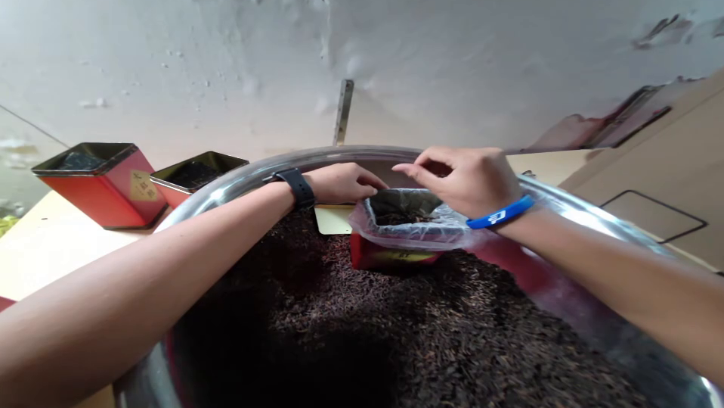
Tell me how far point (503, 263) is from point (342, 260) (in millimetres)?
293

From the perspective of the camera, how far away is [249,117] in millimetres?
546

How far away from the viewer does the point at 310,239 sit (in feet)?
1.383

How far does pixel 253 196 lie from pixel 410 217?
21.6cm

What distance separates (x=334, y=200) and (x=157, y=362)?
0.727ft

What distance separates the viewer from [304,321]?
0.910 ft

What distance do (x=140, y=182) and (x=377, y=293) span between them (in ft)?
1.650

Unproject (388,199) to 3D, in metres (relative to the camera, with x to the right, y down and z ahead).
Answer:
(0.038, -0.009, 0.372)

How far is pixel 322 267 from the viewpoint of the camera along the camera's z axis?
1.333 ft

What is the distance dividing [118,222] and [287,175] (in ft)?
1.415

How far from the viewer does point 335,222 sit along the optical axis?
1.535ft

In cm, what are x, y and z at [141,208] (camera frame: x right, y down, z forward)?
(-42.5, 1.1, 40.1)

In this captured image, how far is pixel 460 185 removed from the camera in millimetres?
233

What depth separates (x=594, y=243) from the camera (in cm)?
22.1

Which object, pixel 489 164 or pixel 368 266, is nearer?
pixel 489 164

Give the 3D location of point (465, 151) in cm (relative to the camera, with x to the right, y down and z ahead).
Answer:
(9.0, -6.2, 22.8)

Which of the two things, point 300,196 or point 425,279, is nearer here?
point 300,196

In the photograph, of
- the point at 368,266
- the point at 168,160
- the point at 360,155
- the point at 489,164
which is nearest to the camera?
the point at 489,164

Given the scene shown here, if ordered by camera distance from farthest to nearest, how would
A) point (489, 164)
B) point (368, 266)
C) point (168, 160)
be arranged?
point (168, 160) > point (368, 266) > point (489, 164)

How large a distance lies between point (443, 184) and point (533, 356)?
266 mm

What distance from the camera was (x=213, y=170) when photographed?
1.284 ft

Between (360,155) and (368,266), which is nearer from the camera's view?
(368,266)

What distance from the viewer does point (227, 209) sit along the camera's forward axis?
0.622 feet
